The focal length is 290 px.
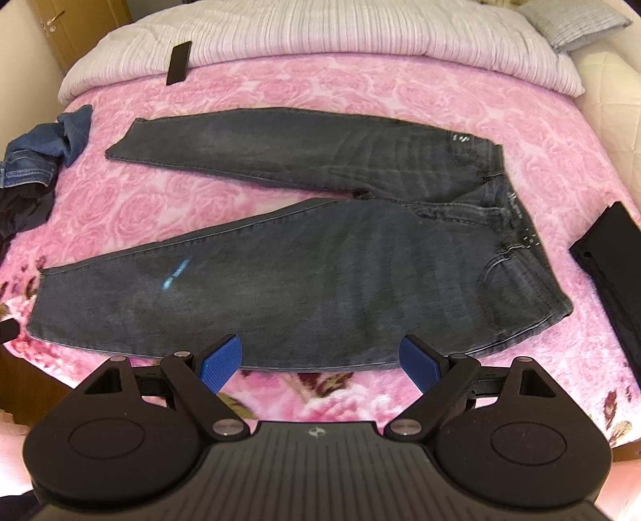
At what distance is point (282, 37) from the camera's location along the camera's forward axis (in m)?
0.660

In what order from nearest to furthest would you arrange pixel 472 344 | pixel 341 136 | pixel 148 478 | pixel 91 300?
pixel 148 478, pixel 472 344, pixel 91 300, pixel 341 136

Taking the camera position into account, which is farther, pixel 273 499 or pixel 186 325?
pixel 186 325

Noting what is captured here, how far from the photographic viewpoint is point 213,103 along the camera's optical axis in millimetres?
625

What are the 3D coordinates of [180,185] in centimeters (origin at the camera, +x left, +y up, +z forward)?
(26.1, 17.8, 51.0)

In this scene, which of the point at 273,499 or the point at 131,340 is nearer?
the point at 273,499

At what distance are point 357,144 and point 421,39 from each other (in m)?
0.505

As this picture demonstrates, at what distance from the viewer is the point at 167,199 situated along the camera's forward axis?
1.624 ft

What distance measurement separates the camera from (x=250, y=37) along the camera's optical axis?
663mm

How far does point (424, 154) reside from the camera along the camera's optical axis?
19.41 inches

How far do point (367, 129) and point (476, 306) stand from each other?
15.38 inches

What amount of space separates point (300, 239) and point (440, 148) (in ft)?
1.085

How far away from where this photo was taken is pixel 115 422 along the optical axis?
52 mm

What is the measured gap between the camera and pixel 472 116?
1.835 ft

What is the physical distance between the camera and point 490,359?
0.337 metres

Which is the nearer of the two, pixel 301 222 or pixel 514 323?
pixel 514 323

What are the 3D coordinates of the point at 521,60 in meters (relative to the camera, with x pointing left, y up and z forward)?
(-0.630, 0.673, 0.570)

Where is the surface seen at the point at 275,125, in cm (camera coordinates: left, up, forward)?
(8.5, 31.4, 55.4)

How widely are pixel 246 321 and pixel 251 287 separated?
1.89 inches

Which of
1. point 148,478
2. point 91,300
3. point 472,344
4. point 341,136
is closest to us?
point 148,478

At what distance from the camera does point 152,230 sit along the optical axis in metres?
0.465

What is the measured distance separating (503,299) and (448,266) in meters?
0.096

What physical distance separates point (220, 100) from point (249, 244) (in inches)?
18.28
